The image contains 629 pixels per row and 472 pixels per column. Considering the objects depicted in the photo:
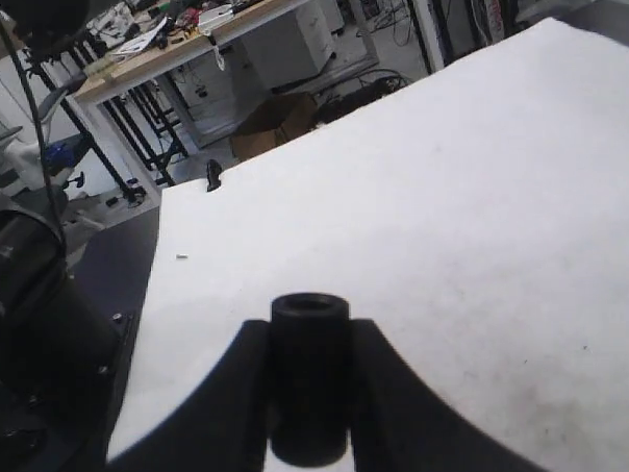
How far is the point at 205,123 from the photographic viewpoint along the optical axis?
10.763 feet

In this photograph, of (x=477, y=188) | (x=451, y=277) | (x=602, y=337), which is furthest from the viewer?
(x=477, y=188)

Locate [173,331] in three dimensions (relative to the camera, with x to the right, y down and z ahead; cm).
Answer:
(-13.8, 9.3, 50.1)

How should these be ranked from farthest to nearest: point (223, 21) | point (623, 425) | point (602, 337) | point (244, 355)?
point (223, 21) > point (602, 337) > point (623, 425) > point (244, 355)

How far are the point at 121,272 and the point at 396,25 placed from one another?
304.5cm

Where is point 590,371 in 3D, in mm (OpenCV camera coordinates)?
(165, 80, 311)

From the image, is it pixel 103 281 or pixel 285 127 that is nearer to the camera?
pixel 103 281

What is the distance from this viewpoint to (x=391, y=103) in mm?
686

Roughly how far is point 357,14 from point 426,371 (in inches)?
113.81

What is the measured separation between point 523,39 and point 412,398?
709 mm

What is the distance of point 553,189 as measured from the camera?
440mm

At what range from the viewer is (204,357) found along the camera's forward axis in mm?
455

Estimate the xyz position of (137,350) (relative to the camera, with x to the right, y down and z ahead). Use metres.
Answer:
(-0.171, 0.111, 0.500)

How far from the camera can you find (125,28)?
2222 millimetres

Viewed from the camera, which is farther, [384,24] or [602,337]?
[384,24]

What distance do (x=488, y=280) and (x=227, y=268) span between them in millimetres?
273

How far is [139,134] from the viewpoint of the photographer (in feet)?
8.996

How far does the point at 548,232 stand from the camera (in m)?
0.406

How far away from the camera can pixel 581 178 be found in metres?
0.437

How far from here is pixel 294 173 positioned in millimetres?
649

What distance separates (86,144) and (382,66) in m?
1.654

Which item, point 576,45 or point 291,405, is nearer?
point 291,405

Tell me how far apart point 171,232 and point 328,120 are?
4.951 ft
